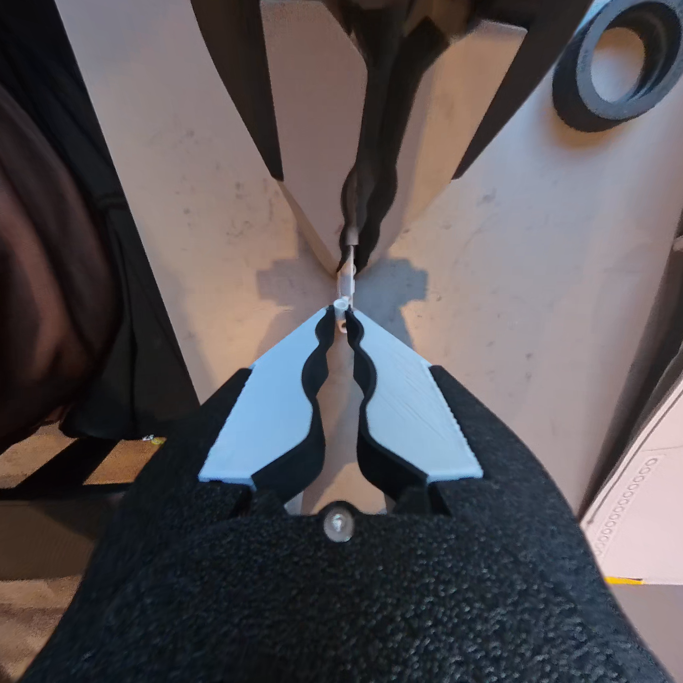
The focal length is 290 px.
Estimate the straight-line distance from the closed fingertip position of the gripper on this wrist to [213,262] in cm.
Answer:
7.9

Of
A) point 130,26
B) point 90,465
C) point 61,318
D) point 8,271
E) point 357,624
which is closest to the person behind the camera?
point 357,624

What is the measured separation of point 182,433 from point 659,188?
22.5cm

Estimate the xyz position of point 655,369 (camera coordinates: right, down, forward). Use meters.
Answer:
(0.184, 0.016, 0.168)

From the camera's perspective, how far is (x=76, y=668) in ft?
0.122

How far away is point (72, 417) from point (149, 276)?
0.163 m

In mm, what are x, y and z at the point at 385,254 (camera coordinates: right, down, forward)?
(24, -47, 155)

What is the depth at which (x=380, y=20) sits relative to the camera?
0.083 m

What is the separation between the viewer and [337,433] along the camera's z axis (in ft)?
0.649

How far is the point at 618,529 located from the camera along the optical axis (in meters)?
0.210

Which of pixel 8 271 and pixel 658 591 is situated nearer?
pixel 8 271

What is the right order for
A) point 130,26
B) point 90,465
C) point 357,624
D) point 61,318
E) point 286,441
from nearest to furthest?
point 357,624
point 286,441
point 130,26
point 61,318
point 90,465

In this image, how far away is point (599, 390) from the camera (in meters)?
0.175

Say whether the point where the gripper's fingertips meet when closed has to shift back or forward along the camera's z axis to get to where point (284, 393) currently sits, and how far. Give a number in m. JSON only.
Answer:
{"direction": "back", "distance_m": 0.067}

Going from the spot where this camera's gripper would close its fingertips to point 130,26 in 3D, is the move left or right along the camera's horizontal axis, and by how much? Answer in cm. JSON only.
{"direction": "left", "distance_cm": 9.3}

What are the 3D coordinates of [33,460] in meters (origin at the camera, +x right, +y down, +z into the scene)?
(-1.245, 0.482, 1.157)

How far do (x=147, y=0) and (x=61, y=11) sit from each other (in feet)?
0.132

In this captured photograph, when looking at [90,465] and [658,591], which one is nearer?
[658,591]

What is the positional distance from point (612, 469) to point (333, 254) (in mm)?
235

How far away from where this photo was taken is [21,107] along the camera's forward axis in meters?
0.209

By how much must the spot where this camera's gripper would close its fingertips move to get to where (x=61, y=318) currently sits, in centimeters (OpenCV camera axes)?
(-21.1, -0.4, 6.3)

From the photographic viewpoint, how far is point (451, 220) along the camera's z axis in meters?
0.148

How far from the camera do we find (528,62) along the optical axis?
3.00 inches

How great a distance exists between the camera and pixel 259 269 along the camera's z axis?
162 mm

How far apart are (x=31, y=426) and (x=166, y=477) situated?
32.6 centimetres

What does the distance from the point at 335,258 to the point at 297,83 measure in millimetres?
64

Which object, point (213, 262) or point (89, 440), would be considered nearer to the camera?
point (213, 262)
